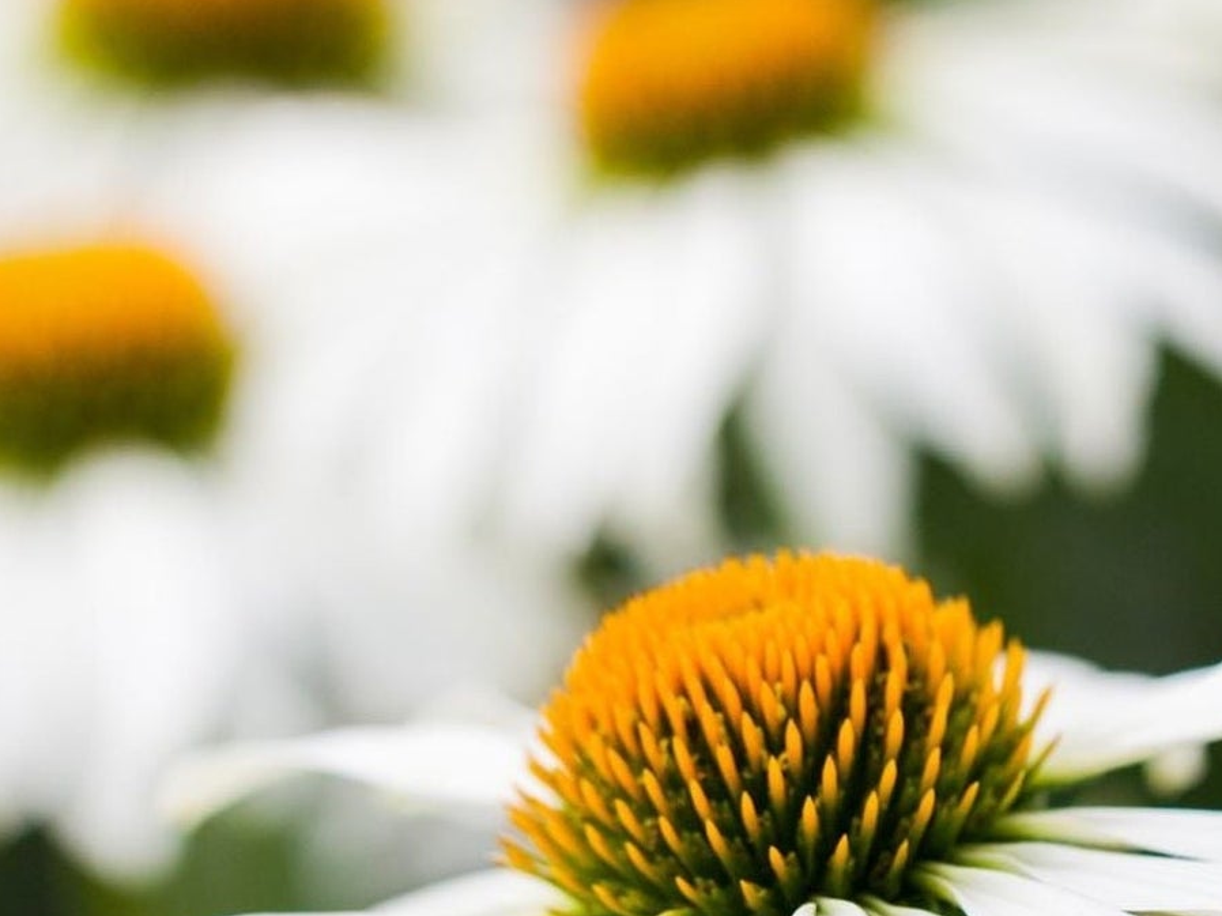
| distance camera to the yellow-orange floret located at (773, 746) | 0.32m |
